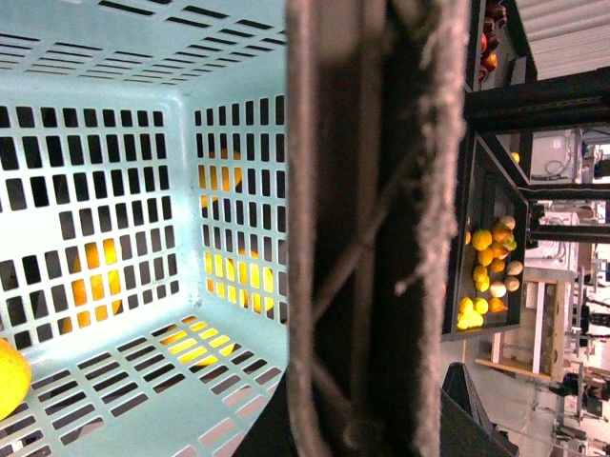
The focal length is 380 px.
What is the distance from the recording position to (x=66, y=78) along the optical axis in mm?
219

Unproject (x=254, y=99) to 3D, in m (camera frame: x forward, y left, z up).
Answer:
(0.267, 0.036, 0.094)

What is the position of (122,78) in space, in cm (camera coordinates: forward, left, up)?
(23.6, 11.4, 9.7)

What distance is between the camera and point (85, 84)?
23.0cm

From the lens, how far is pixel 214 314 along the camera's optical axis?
33.4cm

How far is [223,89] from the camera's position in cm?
27.3

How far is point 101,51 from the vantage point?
18.4 centimetres

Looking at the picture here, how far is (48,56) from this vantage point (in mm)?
186

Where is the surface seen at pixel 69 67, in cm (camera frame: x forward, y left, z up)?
(20.7, 12.9, 9.1)

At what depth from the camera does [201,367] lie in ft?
0.883

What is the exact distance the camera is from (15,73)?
203mm

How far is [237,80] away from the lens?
0.263 meters

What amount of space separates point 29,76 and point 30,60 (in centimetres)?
2.1
